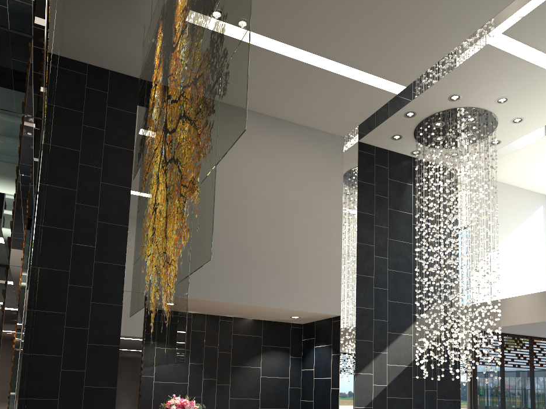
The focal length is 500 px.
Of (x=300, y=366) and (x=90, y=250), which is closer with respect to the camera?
(x=90, y=250)

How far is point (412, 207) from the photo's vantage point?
9488 millimetres

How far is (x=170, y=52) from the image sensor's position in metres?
4.94

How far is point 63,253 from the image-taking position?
6582 millimetres

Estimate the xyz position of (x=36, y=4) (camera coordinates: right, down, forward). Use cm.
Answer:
(-83, -68, 196)

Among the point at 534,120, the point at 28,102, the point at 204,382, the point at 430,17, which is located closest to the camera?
the point at 28,102

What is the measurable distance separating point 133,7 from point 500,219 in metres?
7.76

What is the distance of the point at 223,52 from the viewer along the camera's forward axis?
3283mm

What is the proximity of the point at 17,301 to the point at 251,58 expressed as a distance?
18.6 feet

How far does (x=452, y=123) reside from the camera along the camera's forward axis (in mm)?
8742

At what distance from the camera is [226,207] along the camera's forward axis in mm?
7834

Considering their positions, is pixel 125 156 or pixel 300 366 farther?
pixel 300 366

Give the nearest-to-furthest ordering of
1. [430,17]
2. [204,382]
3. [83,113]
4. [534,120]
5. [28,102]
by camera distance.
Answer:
[28,102] < [430,17] < [83,113] < [204,382] < [534,120]

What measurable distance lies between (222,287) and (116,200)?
191 cm

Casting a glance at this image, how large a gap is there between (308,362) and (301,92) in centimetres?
447

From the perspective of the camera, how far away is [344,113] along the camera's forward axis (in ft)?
28.1

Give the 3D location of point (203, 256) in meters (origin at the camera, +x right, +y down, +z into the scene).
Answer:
(-0.42, 0.31, 3.01)

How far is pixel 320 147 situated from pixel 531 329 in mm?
5026

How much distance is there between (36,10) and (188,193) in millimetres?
1711

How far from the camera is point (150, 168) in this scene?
5146 mm

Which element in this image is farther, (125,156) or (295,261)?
(295,261)

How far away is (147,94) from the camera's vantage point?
19.3ft

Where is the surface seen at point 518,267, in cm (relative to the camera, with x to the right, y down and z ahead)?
(500, 128, 1028)
